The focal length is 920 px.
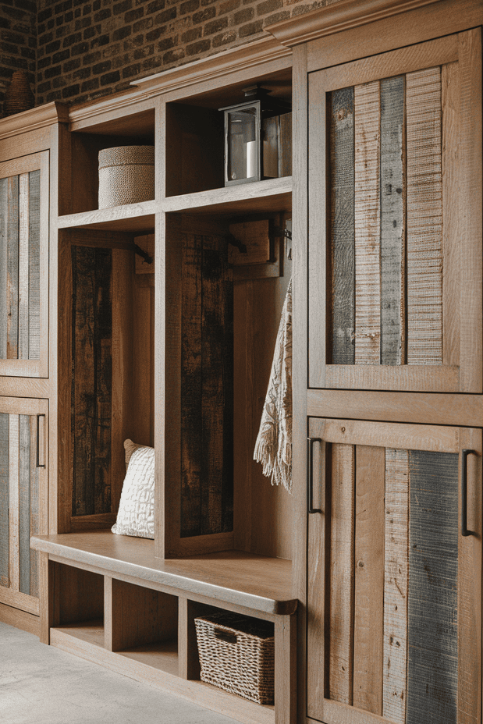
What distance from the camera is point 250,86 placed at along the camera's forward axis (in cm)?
351

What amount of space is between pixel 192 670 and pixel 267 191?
1.84m

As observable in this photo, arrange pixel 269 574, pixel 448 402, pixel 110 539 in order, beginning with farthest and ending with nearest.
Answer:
pixel 110 539 → pixel 269 574 → pixel 448 402

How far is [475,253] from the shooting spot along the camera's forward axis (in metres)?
2.59

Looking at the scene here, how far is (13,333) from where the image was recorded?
4.67 m

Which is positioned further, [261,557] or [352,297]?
[261,557]

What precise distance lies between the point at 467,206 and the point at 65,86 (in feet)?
11.1

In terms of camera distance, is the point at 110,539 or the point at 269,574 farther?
the point at 110,539

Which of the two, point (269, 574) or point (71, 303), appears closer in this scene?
point (269, 574)

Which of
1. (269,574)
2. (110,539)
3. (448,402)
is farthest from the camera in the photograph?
(110,539)

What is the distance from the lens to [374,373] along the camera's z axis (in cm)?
287

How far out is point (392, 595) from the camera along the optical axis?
111 inches

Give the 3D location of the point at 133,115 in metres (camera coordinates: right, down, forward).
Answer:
(-0.47, -1.07, 4.02)

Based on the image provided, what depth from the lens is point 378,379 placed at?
9.38ft

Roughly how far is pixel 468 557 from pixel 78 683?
6.09 ft

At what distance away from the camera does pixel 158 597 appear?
4.07 metres

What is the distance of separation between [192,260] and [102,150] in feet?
2.72

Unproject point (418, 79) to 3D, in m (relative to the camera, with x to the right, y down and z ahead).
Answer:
(0.53, -0.85, 2.75)

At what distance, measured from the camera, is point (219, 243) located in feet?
13.2

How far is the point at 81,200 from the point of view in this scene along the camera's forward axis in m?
4.48

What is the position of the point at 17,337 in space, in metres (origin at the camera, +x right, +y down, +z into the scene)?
(-1.13, -0.12, 4.65)

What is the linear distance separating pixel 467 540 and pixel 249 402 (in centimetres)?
157

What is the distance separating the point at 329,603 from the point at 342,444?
0.53 metres
